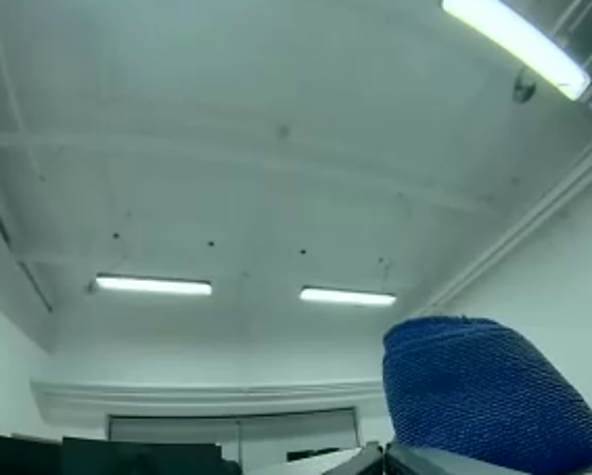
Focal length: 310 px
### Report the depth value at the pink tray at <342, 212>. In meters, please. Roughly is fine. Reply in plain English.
I don't see any pink tray in this image.

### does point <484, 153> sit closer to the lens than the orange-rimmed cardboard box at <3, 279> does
I can't tell, because I don't see any orange-rimmed cardboard box.

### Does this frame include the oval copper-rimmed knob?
No.

